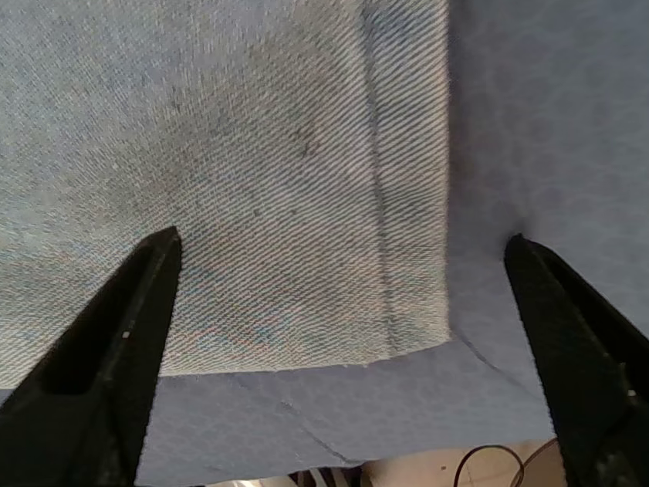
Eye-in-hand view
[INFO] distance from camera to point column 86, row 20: 108 mm
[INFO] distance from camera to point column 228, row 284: 134 mm
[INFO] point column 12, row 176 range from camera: 122 mm
